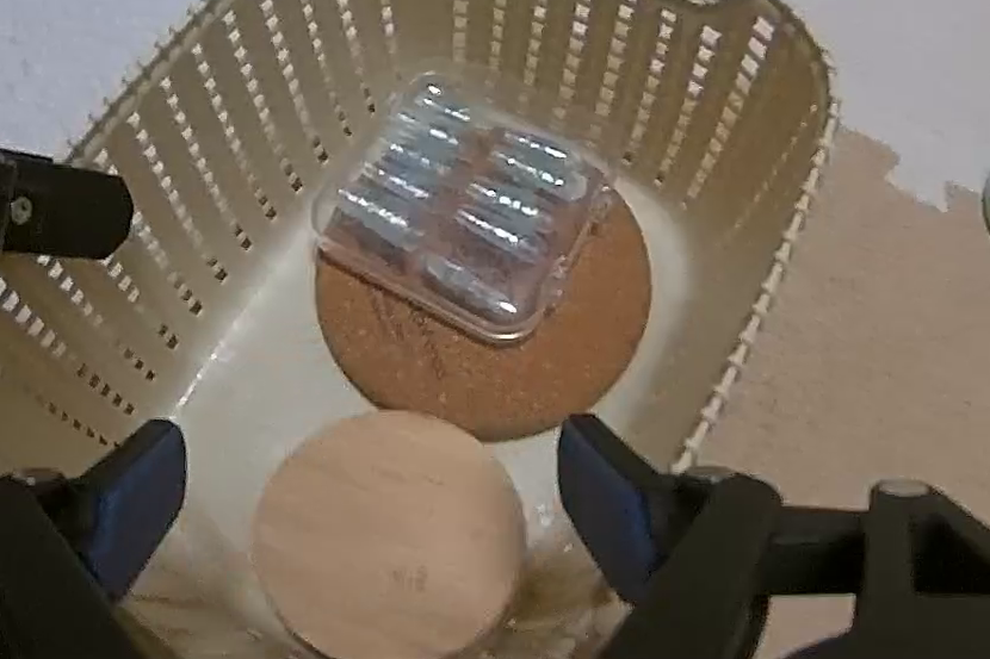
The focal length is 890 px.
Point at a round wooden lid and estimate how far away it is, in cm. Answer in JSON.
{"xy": [388, 540], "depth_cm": 12.5}
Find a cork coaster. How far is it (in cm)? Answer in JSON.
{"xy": [500, 390], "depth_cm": 23.8}
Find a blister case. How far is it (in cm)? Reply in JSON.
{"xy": [461, 217], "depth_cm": 24.8}
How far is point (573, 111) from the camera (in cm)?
26.6
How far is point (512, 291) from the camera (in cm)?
24.1
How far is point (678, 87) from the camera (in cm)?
23.3
